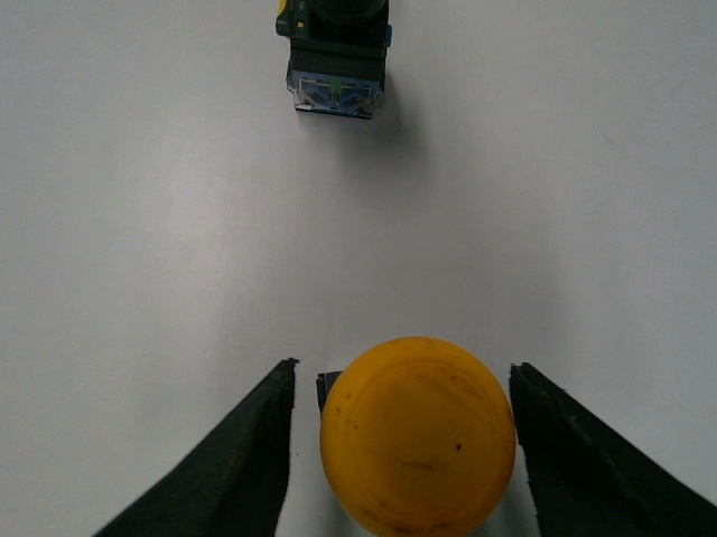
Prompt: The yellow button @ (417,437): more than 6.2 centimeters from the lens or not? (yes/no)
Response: Yes

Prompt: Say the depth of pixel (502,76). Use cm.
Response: Approx. 19.3 centimeters

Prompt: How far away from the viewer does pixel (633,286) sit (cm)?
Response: Approx. 17.9 centimeters

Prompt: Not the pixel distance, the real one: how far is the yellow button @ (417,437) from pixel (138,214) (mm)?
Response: Approx. 135 millimeters

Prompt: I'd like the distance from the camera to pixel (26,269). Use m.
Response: Approx. 0.156 meters

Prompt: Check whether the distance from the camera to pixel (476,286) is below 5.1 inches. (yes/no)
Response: No

